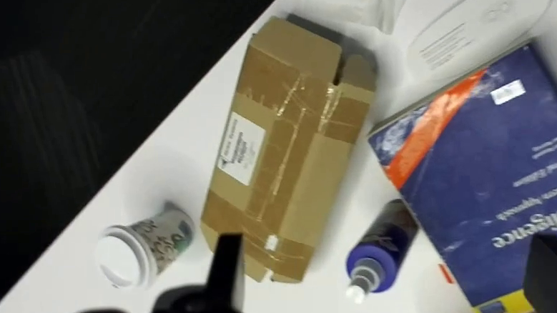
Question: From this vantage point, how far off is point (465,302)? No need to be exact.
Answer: I'd estimate 60 cm.

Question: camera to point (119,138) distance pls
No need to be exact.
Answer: Somewhere near 179 cm.

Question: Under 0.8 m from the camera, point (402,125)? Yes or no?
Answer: Yes

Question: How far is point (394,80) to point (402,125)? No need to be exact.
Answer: The distance is about 6 cm.

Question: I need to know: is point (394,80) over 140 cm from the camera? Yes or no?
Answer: No

